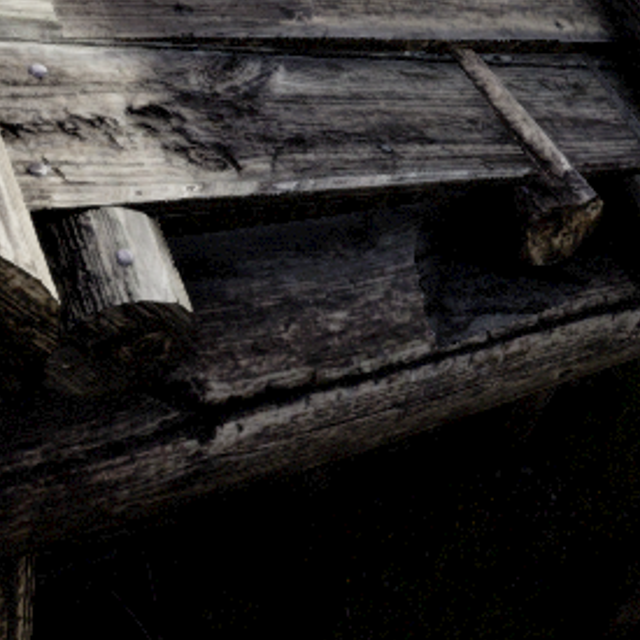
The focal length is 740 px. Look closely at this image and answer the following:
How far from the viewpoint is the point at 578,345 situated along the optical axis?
2049mm

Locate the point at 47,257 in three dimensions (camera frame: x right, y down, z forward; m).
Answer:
(-0.44, -0.10, 1.38)

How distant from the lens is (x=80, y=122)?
1.49 metres

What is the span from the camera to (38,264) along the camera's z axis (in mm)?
1228

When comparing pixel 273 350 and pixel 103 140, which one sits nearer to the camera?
pixel 103 140

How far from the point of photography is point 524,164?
183 centimetres

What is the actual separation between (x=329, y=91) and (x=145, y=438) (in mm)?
864

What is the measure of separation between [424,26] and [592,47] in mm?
635

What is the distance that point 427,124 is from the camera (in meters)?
1.80

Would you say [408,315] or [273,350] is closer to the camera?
[273,350]

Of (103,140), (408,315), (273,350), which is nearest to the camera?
(103,140)

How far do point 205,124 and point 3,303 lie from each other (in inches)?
22.6

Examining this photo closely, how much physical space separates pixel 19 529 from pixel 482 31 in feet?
5.38

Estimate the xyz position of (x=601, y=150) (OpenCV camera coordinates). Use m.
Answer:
(0.79, -0.47, 1.97)

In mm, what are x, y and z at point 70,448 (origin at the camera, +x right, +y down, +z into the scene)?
(-442, 240, 1492)

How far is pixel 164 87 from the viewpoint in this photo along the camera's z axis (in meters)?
1.60

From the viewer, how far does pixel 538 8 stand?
2.19 metres

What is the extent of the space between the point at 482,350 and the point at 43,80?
1.11 metres

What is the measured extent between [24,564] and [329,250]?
0.99 meters

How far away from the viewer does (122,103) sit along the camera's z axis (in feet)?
5.07

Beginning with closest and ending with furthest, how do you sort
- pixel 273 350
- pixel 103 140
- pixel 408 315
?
pixel 103 140 → pixel 273 350 → pixel 408 315

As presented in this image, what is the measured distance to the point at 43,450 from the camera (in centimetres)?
147
